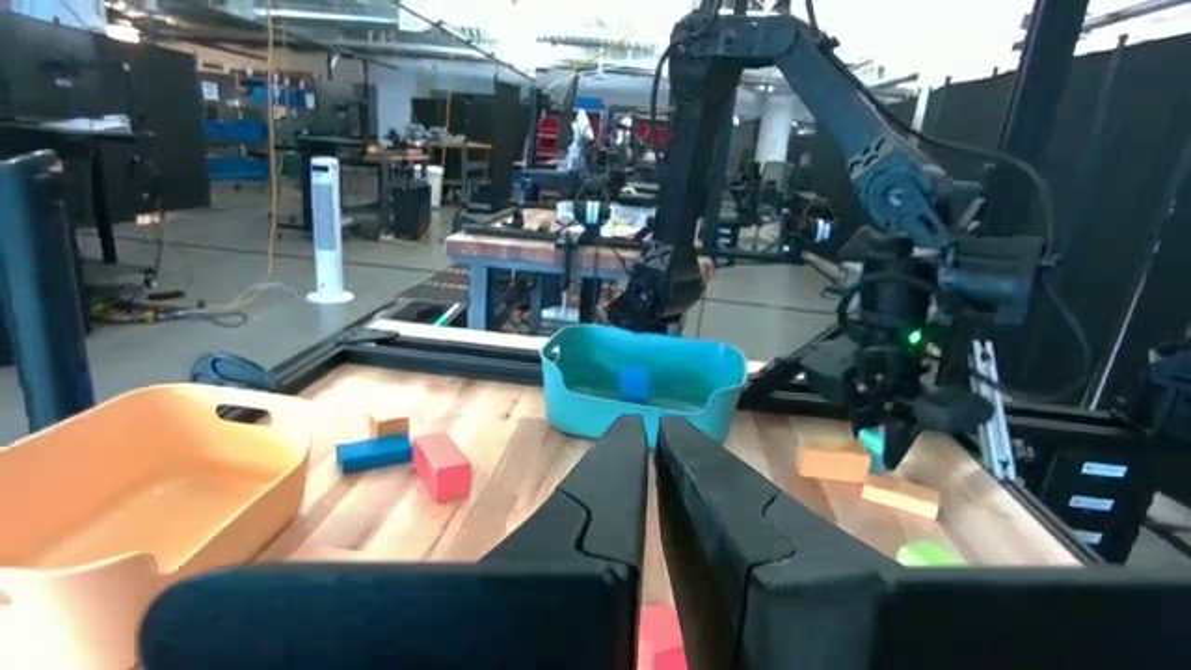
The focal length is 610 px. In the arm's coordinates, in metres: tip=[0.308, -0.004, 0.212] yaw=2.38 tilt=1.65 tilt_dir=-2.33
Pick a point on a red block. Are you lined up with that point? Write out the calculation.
Red block: at (440, 462)
Going straight down, the gripper lands: below the picture
Error right in the picture ≈ -0.125 m
Error up in the picture ≈ 0.335 m
Picture right, in the arm's axes = (cos(yaw), sin(yaw)) = (cos(2.38), sin(2.38)) = (-0.724, 0.690)
Picture up, in the arm's axes = (-sin(yaw), cos(yaw)) = (-0.690, -0.724)
Move = error right × picture right + error up × picture up = -0.125 × (-0.724, 0.690) + 0.335 × (-0.690, -0.724) = (-0.141, -0.329) m
Goal = tip + move = (0.308, -0.004) + (-0.141, -0.329) = (0.167, -0.333) m
Distance to move = √((-0.141)² + (-0.329)²) = 0.358 m
Lined up (within 0.02 m)? 0.358 ≥ 0.02, so no
